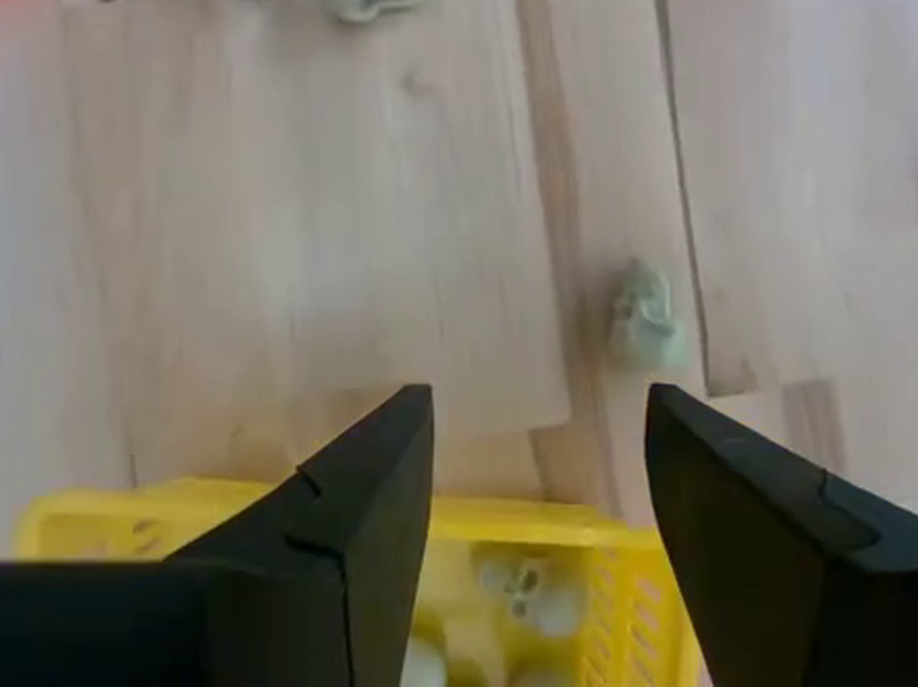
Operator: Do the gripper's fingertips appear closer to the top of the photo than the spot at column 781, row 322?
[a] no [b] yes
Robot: [a]
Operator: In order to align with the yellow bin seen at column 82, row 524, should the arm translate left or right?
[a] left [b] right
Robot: [a]
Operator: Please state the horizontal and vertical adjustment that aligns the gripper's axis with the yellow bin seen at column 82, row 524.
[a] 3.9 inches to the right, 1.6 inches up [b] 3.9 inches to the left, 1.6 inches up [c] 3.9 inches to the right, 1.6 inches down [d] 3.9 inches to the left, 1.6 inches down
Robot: [d]
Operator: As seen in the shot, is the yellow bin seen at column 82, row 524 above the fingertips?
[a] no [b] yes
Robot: [a]
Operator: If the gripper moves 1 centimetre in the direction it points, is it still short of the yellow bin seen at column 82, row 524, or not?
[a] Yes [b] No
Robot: [a]
